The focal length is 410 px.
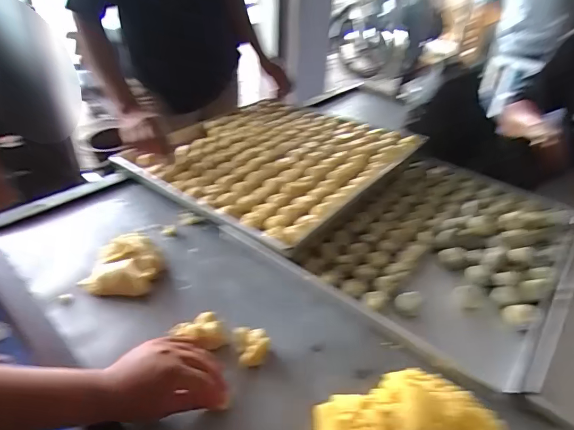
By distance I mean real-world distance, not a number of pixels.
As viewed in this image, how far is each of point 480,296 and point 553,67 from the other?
2.611 ft

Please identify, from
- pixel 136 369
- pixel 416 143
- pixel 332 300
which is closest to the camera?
pixel 136 369

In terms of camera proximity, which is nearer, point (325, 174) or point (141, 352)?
point (141, 352)

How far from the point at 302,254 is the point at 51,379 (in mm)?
382

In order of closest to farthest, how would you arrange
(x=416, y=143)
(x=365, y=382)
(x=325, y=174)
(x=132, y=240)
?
1. (x=365, y=382)
2. (x=132, y=240)
3. (x=325, y=174)
4. (x=416, y=143)

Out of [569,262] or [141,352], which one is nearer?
[141,352]

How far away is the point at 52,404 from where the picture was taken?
424 millimetres

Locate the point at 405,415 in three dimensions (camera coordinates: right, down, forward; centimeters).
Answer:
(12.5, 21.2, 43.3)

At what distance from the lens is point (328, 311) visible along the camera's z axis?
0.613 m

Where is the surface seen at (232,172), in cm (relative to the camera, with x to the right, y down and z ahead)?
(-11.2, -8.8, 83.7)

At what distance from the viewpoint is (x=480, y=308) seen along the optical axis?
628mm

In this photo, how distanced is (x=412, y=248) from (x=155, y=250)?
428 millimetres

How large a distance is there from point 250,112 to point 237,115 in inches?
1.45

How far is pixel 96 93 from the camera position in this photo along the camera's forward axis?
2563mm

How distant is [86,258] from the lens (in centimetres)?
83.8

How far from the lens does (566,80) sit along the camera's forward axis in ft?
3.562

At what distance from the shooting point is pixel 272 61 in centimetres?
120.1

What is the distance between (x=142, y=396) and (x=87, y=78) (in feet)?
8.413

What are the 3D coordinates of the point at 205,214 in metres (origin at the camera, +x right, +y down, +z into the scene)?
(-0.146, -0.001, 0.736)

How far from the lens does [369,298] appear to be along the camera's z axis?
61.0 centimetres

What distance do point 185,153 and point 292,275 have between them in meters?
0.426

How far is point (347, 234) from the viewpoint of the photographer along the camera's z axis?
72.8 centimetres

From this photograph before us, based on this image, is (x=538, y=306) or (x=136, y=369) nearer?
(x=136, y=369)
